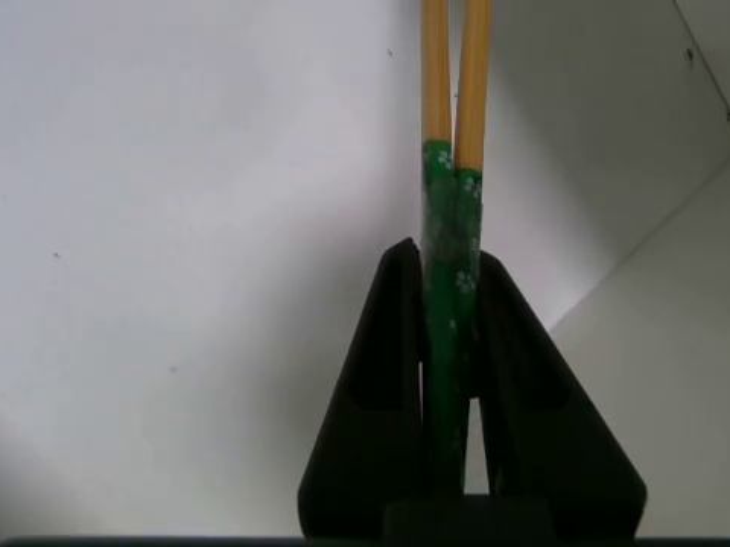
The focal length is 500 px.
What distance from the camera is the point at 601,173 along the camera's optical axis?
0.24 metres

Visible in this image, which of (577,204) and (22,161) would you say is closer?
(22,161)

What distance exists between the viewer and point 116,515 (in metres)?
0.20

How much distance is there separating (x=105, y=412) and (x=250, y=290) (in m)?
0.07

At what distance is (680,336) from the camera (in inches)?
7.20

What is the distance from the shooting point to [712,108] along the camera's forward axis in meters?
0.25

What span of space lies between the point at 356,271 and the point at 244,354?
0.06 metres

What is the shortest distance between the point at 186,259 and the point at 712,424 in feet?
0.65

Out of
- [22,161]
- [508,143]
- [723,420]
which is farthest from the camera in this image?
[508,143]

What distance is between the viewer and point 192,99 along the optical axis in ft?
0.67

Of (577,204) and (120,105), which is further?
(577,204)

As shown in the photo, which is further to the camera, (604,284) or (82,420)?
(604,284)

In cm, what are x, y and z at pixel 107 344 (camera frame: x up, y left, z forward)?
(-2.8, 10.0, 19.9)

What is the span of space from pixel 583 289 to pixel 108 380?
21.9 cm

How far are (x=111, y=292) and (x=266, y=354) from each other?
6.5cm

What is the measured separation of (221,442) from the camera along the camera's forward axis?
20.9 centimetres

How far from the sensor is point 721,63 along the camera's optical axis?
0.24 metres

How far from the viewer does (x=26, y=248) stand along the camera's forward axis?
0.631ft

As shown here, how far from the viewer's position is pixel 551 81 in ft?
0.77

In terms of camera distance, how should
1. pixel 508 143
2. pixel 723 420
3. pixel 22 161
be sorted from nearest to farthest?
pixel 723 420 < pixel 22 161 < pixel 508 143

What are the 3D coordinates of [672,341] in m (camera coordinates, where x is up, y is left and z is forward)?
(-0.027, -0.122, 0.183)

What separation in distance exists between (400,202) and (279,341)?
81mm

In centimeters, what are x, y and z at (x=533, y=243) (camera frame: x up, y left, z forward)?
(1.4, -8.3, 23.5)
